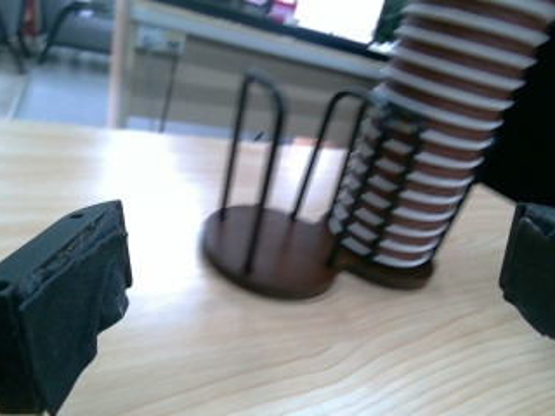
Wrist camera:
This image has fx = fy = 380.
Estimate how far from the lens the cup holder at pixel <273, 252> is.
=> 274 millimeters.
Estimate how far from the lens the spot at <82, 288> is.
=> 71 millimeters.
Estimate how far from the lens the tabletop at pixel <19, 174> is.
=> 298 millimeters.
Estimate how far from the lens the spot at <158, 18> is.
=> 1323 millimeters.
